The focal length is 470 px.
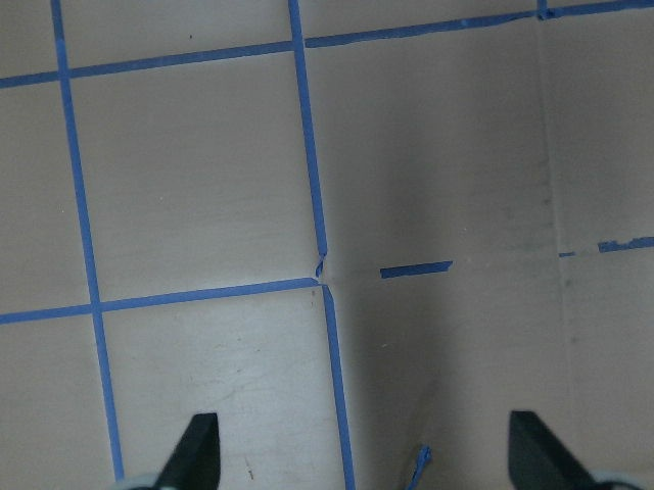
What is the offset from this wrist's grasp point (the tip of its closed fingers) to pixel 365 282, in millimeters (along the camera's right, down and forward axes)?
(23, -19, 328)

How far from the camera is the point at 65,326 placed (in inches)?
19.45

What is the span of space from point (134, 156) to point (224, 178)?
0.095 m

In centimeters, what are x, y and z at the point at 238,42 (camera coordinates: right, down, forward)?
(-9.4, -20.5, 47.9)

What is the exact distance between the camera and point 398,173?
483 mm

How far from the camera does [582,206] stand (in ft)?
1.581

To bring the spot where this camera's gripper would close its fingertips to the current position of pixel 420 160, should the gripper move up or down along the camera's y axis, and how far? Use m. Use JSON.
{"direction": "up", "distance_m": 0.144}

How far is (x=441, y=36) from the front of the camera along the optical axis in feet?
1.562

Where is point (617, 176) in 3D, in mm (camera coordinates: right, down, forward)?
(292, -70, 480)

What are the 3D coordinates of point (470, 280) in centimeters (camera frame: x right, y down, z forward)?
(14.3, 3.7, 48.6)

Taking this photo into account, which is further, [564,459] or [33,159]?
[33,159]

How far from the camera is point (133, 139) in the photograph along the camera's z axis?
485 mm

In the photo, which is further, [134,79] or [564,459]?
[134,79]

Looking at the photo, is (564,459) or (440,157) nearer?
(564,459)

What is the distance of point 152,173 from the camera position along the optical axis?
19.13 inches

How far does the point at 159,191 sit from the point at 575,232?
42.9 cm

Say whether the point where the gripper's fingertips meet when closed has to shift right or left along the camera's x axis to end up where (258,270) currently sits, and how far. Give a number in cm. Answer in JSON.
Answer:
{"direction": "left", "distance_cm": 8.8}

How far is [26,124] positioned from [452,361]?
505 mm

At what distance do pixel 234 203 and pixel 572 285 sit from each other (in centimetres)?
35.8

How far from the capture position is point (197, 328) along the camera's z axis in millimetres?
492

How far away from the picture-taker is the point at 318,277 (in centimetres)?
48.8

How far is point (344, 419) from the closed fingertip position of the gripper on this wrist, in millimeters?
356

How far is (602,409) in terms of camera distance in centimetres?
49.1

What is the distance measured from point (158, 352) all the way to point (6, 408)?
0.175 m

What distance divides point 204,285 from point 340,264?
143 millimetres
